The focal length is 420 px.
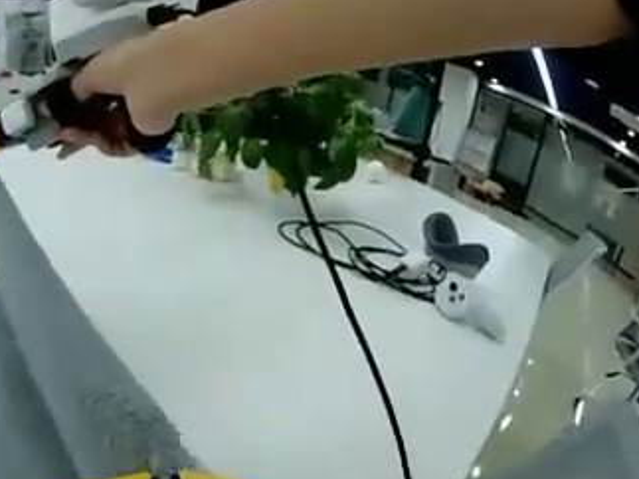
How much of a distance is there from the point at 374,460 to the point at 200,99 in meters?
0.310

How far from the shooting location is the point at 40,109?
23.7 cm

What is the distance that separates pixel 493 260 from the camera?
1.083 m

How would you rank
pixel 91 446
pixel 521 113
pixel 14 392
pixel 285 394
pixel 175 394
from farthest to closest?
pixel 521 113
pixel 285 394
pixel 175 394
pixel 14 392
pixel 91 446

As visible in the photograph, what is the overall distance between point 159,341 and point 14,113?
24.4 centimetres

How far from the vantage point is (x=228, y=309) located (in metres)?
0.460

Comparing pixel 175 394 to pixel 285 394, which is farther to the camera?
pixel 285 394

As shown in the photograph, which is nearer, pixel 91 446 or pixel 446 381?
pixel 91 446

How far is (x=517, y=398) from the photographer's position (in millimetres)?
501

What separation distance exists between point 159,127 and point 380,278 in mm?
495

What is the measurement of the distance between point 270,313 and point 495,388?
1.053 feet

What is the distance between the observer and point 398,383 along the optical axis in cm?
44.4

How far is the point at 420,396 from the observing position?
0.435 metres

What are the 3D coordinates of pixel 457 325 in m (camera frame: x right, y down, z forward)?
(0.226, 0.125, 0.630)

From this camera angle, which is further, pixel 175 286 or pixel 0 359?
pixel 175 286

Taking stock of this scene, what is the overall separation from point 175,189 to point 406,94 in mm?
1346

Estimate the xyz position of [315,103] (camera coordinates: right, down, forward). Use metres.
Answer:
(0.004, -0.237, 0.718)

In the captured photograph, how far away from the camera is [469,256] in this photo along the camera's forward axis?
790mm

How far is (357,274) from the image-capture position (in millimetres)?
677

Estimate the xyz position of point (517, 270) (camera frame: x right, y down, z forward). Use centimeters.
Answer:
(56.9, 6.7, 108.7)

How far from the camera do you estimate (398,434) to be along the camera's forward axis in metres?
0.360

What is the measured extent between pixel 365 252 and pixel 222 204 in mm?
280

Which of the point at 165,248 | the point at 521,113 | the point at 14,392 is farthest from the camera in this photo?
the point at 521,113
